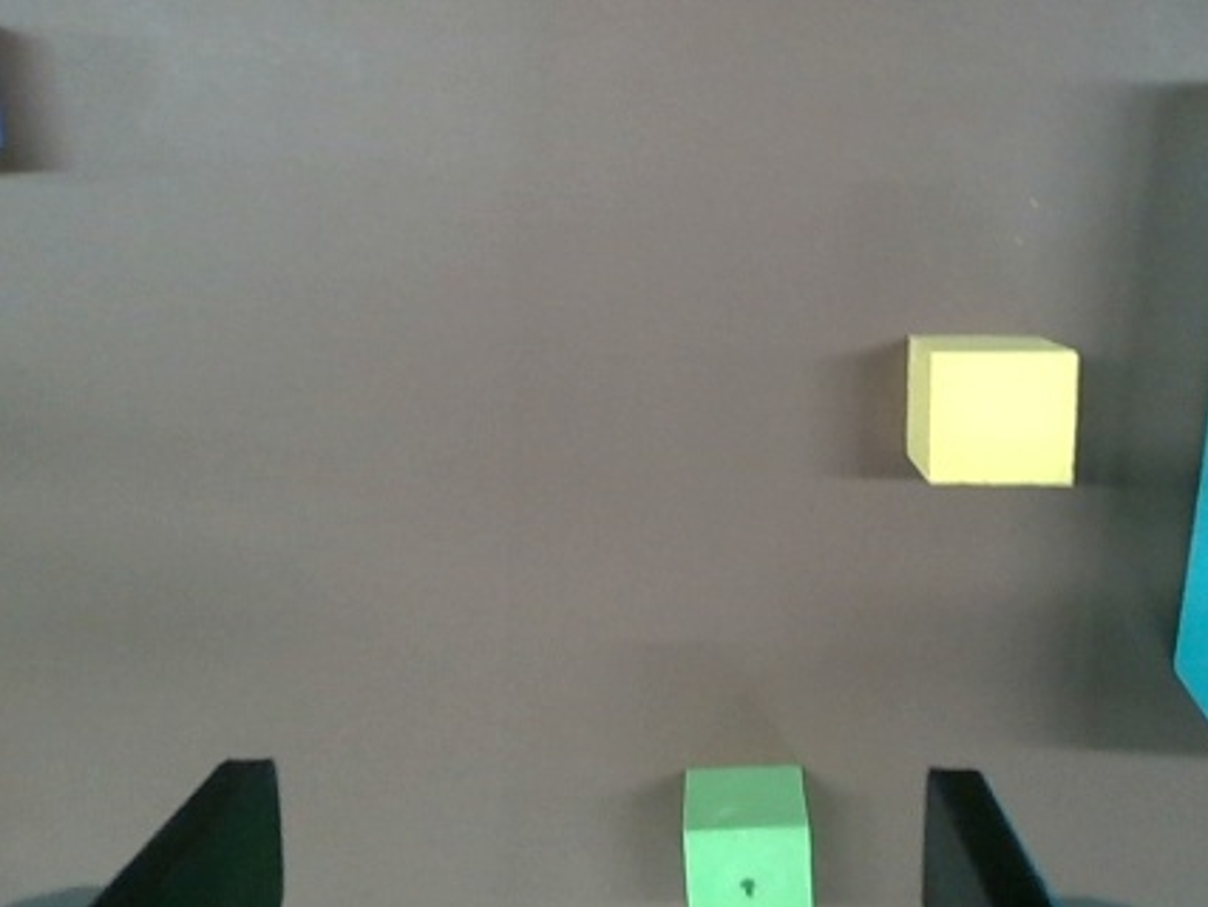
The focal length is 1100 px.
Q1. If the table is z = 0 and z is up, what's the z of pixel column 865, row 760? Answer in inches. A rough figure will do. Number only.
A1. 0

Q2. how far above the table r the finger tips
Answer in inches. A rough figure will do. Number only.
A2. 15

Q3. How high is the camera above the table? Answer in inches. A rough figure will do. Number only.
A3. 21

